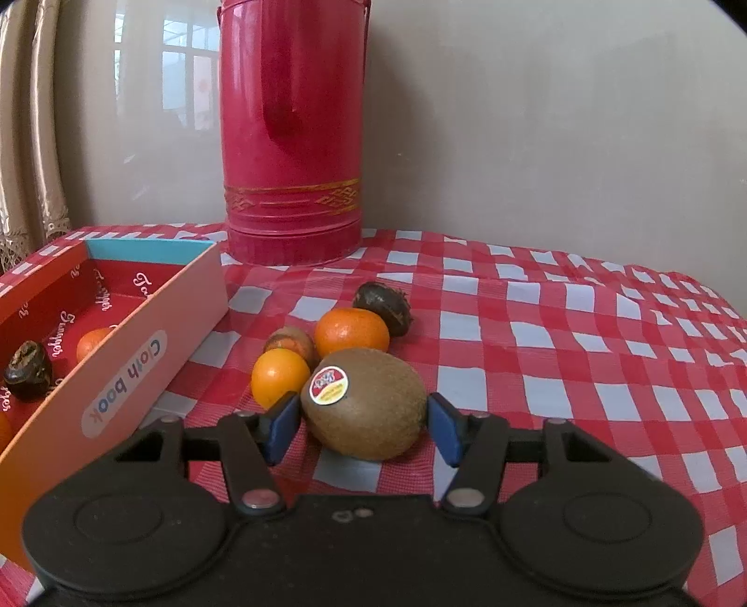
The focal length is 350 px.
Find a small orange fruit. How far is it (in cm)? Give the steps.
Position in the image: (278, 371)
Endpoints: (251, 389), (303, 359)
Size in pixels = √((303 − 251)² + (389 − 359)²) = 60 px
Physical size ≈ 3.0 cm
Distance = focal length × physical size / size in pixels = 350 × 3.0 / 60 = 17.5 cm
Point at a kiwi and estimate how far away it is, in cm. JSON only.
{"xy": [377, 418], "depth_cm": 11.9}
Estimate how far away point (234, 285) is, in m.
0.291
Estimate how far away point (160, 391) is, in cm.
17.8
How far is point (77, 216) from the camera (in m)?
0.528
